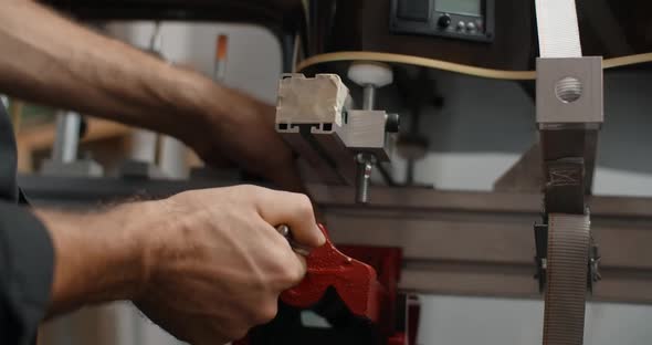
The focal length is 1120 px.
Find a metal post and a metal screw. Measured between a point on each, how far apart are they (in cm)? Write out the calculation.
Metal post: at (66, 137), depth ≈ 120.5 cm
Metal screw: at (364, 176), depth ≈ 82.2 cm
Gap across the image ≈ 30.8 cm
Depth gap = 120.5 - 82.2 = 38.3 cm
Total distance = √(gap across the image² + depth gap²) = √(30.8² + 38.3²) = 49.1 cm
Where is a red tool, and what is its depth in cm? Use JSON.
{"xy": [343, 282], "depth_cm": 72.9}
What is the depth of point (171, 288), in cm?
71.4
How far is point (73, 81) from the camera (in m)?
0.972
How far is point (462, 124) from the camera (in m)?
1.130
